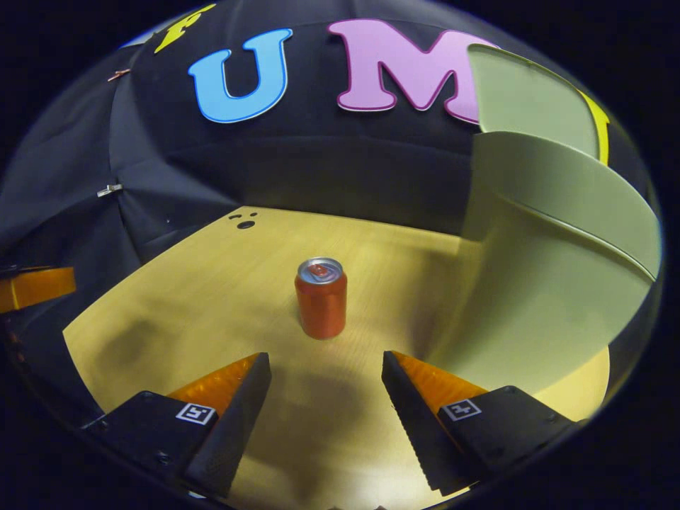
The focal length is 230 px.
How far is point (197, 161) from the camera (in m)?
0.620
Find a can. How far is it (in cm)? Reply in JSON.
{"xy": [320, 282], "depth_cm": 24.6}
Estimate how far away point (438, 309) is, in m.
0.334
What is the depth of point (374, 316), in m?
0.338
